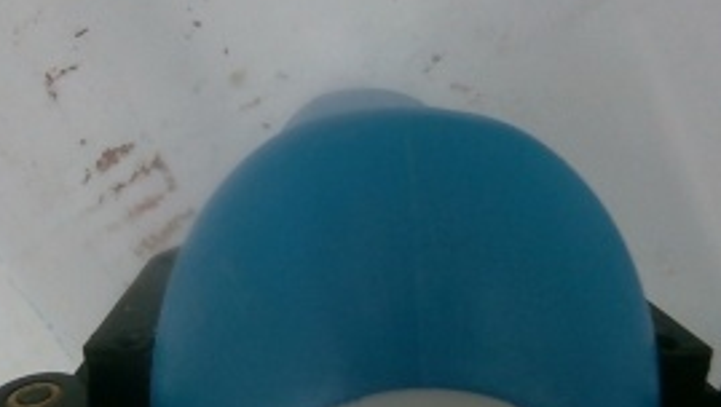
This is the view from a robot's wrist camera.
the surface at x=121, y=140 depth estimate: 24.5 cm.
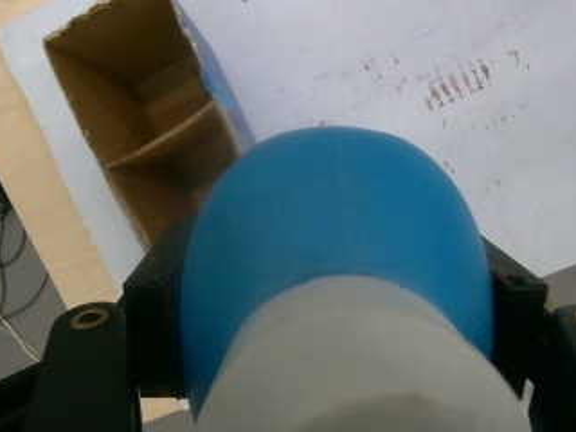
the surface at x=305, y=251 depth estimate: 7.2 cm.
